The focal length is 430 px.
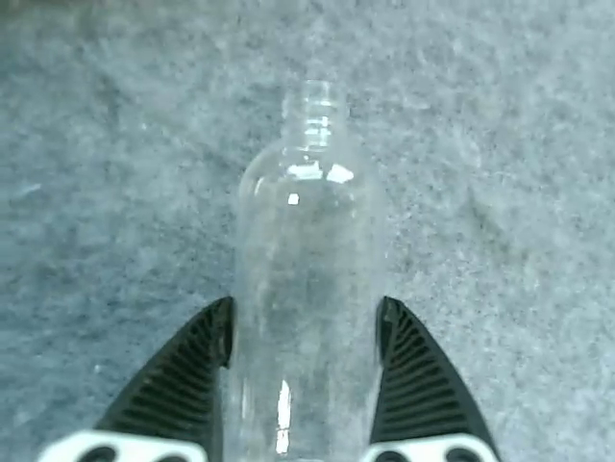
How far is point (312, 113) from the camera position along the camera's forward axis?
0.483 feet

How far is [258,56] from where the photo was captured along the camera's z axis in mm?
149

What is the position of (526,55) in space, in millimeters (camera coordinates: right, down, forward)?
(79, -67, 165)

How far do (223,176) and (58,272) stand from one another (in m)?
0.057

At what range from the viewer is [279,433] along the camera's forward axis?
0.415 ft

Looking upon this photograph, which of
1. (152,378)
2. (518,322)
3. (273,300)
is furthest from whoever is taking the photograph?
(518,322)

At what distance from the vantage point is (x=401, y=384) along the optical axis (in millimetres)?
93

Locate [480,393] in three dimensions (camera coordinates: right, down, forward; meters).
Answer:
(0.054, 0.053, 0.144)

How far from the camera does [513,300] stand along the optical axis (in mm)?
150

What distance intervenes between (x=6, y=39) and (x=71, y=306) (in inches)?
3.49

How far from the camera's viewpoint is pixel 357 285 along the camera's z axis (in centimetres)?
13.4

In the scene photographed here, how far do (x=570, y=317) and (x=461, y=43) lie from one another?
4.17 inches

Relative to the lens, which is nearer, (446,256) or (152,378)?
(152,378)

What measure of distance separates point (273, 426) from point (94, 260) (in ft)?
0.241

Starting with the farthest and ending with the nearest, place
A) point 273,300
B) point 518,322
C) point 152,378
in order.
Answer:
point 518,322, point 273,300, point 152,378

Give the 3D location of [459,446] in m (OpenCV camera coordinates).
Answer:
(0.025, 0.037, 0.076)

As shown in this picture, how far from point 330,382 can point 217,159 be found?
0.258 ft

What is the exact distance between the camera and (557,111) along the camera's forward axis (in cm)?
16.3

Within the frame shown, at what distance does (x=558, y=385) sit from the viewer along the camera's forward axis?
0.148 meters

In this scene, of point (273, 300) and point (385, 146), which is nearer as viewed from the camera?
point (273, 300)

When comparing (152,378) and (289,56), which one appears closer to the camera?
(152,378)

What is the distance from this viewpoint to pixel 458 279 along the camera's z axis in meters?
0.148

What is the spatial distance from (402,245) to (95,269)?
0.098m
